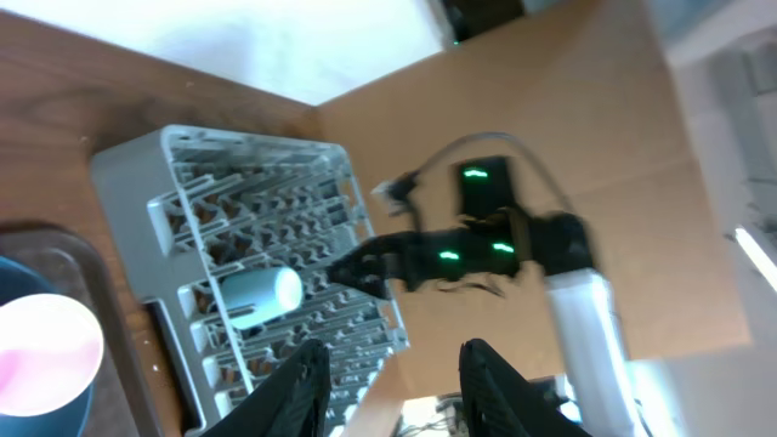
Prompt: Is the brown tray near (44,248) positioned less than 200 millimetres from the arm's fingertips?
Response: No.

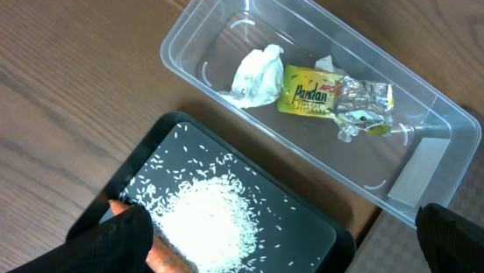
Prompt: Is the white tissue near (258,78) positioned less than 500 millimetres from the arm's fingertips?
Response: Yes.

